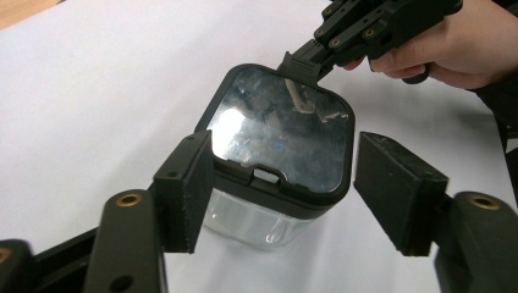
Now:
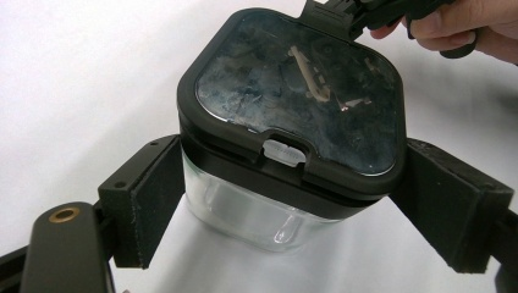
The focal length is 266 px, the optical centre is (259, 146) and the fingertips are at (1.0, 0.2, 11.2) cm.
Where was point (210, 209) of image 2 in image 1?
[213, 216]
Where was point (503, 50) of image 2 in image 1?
[450, 78]
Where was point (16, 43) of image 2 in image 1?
[45, 81]
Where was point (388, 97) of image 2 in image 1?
[341, 133]
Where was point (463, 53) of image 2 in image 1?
[419, 80]
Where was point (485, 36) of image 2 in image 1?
[435, 67]
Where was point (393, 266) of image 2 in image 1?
[364, 260]
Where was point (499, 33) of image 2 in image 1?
[442, 66]
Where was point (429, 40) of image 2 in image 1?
[389, 72]
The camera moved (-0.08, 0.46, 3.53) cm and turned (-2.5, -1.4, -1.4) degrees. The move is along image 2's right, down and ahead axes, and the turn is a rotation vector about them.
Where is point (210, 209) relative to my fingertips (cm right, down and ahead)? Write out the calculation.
In image 1: (213, 216)
Lens distortion: small, but the shift is too small to rely on once the turn is undone
Depth ≈ 12.8 cm
Right of the camera = (x - centre x) * depth / focal length = (210 - 259) * 12.8 / 266 = -2.4 cm
Down from the camera = (y - centre y) * depth / focal length = (209 - 146) * 12.8 / 266 = 3.0 cm
Offset = (right, down, depth) - fingertips = (-2.4, 3.0, 12.8) - (1.0, 0.2, 11.2) = (-3.4, 2.8, 1.6) cm
Between the fingers? no
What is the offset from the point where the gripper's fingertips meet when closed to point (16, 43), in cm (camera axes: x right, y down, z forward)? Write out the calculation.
In image 1: (45, 81)
Lens distortion: small
Without the rotation = (45, 81) rotated by (2.5, 1.4, 1.4) degrees = (55, 65)
Parallax in x = 55 - 16 = 39 px
Pixels from centre = 55 - 259 = -204 px
Depth = (focal length * move right - pixels from centre * move ahead) / parallax = (266 * (-0.08) - (-204) * 3.53) / 39 = (-21.28 - (-720.12)) / 39 = 698.84 / 39 = 17.9 cm
Right of the camera ≈ -16.5 cm
Down from the camera ≈ -7.0 cm
Offset = (right, down, depth) - fingertips = (-16.5, -7.0, 17.9) - (1.0, 0.2, 11.2) = (-17.5, -7.2, 6.7) cm
Between the fingers? no
